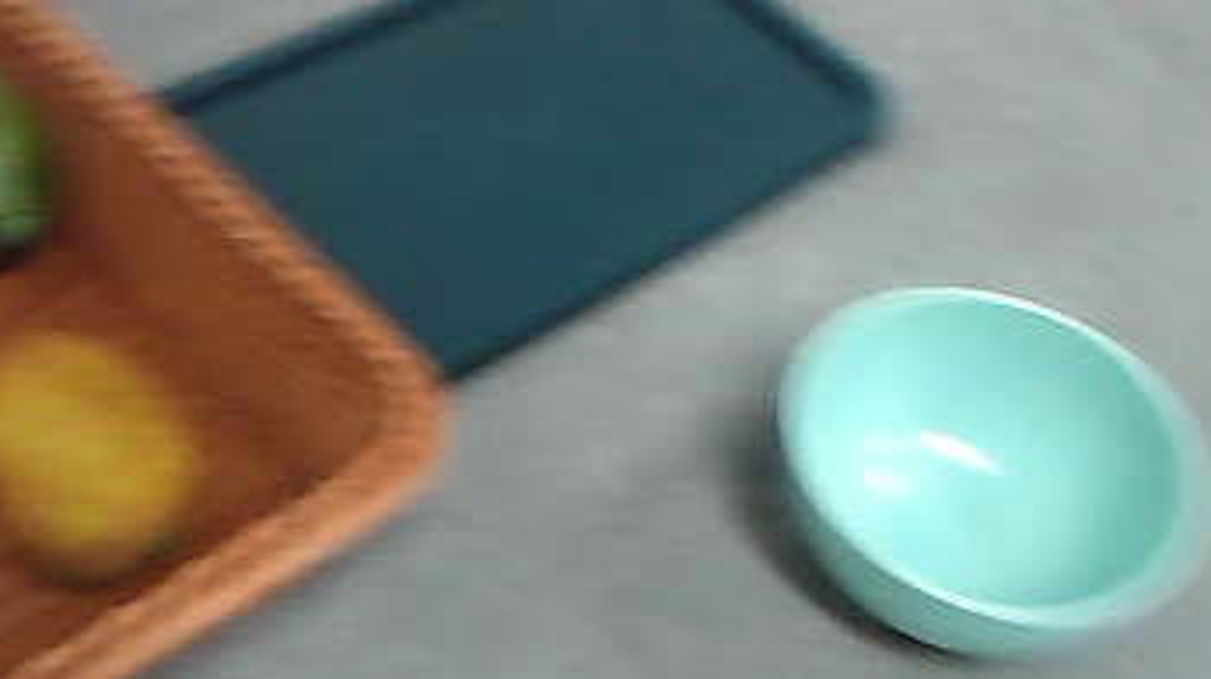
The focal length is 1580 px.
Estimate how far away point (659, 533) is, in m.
0.49
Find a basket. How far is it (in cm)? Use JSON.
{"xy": [334, 474], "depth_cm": 45.1}
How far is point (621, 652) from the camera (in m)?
0.46
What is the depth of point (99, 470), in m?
0.41
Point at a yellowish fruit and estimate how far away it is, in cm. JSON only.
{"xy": [75, 453], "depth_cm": 41.5}
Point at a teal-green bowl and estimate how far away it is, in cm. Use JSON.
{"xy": [992, 474], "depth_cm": 50.5}
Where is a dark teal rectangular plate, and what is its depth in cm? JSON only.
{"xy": [530, 127], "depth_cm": 58.7}
